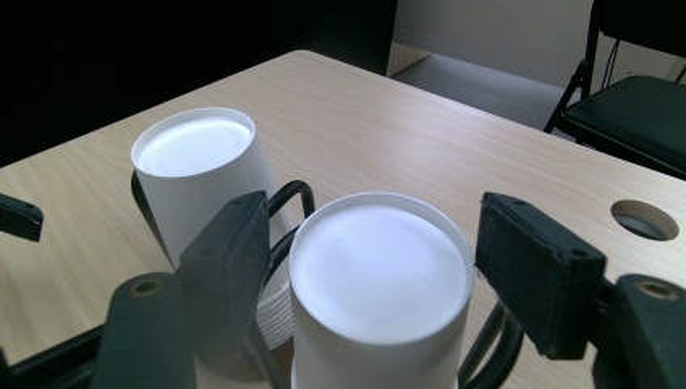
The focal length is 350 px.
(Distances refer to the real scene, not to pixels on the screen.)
[INFO] the spot at pixel <395, 170> to the spot at pixel <660, 44> dist: 74 centimeters.
[INFO] extra depth of the spot at pixel <612, 219> over the spot at pixel <209, 122>: 14 centimeters.
[INFO] the spot at pixel <660, 44> depth value: 71 centimeters.
[INFO] Euclidean the spot at pixel <209, 122>–the spot at pixel <296, 125>: 28 centimeters.
[INFO] sensor-to-spot at pixel <296, 125> distance: 45 centimeters.
[INFO] camera-to-spot at pixel <395, 170> distance: 37 centimeters.
[INFO] distant one of the spot at pixel <275, 318>, the spot at pixel <334, 188>: The spot at pixel <334, 188>.
